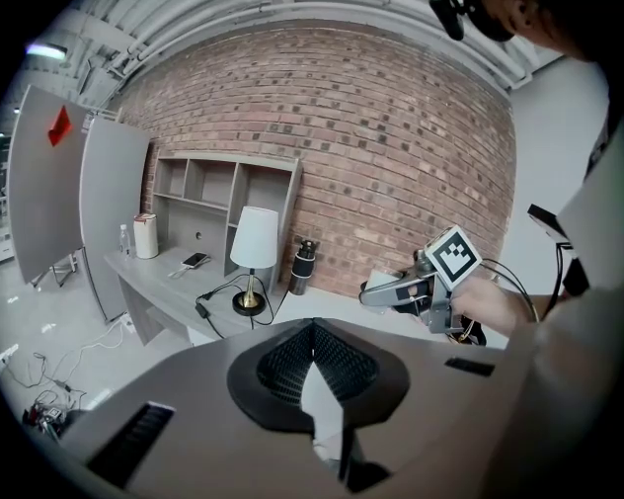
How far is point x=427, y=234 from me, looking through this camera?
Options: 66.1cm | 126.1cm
66.1cm
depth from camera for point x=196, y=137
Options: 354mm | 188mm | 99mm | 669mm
669mm
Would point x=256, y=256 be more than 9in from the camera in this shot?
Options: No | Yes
Yes
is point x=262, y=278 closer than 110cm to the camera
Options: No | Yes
Yes
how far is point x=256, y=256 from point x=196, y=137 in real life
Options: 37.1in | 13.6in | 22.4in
37.1in
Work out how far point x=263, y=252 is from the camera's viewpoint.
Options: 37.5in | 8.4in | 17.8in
17.8in
